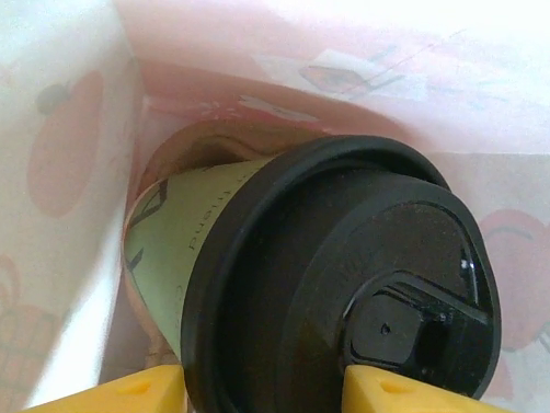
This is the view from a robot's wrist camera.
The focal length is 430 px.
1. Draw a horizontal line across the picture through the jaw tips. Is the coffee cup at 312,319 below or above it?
above
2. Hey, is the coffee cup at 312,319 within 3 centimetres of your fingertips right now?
yes
